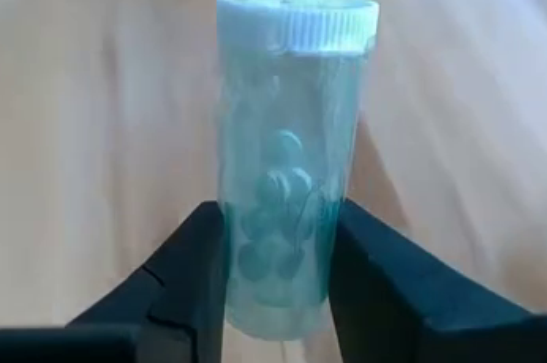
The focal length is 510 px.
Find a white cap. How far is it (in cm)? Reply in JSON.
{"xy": [309, 22], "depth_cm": 7.9}
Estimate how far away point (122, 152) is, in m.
0.338
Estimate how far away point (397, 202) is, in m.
0.328
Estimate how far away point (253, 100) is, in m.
0.086
